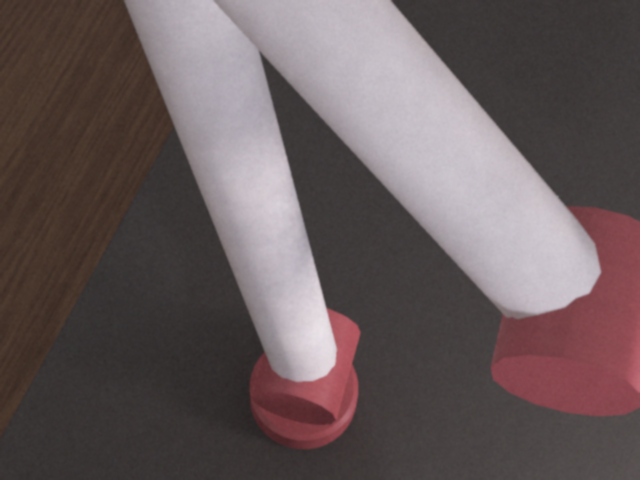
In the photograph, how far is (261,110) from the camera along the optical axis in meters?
0.644

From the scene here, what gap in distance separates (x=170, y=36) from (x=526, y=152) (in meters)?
0.676

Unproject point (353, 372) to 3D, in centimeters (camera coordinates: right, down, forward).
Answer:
(2.8, 11.0, 106.0)

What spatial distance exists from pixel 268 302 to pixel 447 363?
31.7 cm

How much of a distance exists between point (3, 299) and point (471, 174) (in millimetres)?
1558

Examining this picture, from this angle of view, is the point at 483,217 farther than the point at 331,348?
No

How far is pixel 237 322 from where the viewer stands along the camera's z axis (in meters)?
1.109

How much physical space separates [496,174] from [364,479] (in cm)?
57.5

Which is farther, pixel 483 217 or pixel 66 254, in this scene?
pixel 66 254

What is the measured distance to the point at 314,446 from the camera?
1.058 meters

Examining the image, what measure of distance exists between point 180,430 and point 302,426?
107 mm

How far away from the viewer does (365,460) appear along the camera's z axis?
1064mm

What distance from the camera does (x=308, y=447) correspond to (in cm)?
105.8

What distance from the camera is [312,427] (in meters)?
1.038

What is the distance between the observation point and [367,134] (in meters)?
0.515

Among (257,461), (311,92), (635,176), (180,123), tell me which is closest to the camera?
(311,92)

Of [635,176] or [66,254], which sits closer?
[635,176]

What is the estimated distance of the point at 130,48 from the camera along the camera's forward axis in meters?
2.168

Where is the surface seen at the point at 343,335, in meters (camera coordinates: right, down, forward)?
(0.018, 0.073, 0.985)

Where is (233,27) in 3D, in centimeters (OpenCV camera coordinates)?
(-3.9, -9.6, 57.7)

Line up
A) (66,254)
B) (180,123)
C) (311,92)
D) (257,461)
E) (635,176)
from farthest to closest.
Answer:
(66,254) → (635,176) → (257,461) → (180,123) → (311,92)

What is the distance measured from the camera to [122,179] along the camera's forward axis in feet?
6.783

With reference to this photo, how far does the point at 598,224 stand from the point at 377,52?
14.1 centimetres
